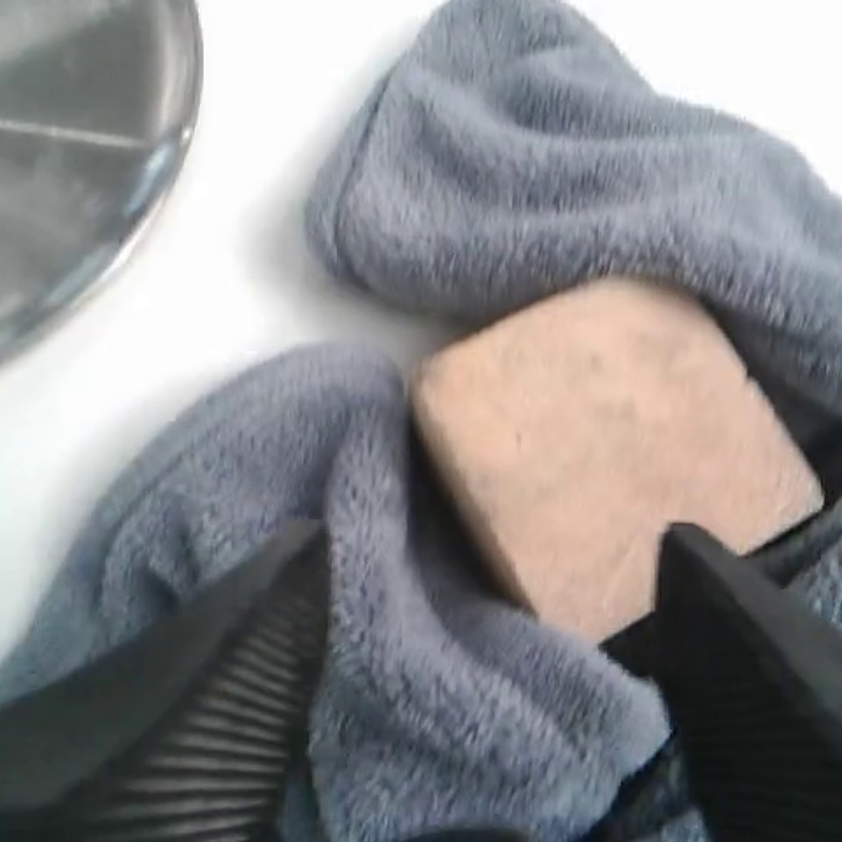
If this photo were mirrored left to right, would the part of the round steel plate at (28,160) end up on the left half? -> no
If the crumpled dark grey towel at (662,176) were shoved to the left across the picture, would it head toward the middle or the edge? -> the middle
